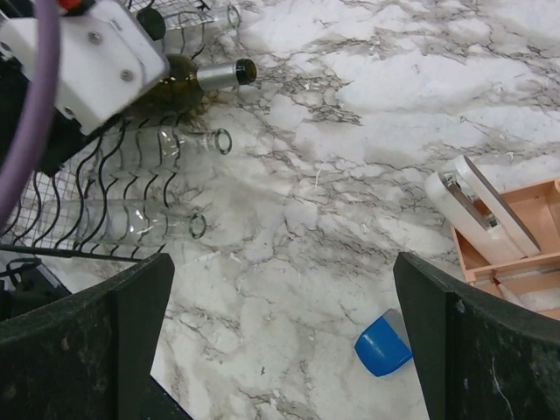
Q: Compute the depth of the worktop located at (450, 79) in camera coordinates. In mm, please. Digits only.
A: 384
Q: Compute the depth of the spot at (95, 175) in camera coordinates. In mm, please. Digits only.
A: 592
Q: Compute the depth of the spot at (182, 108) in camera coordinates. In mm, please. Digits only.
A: 497
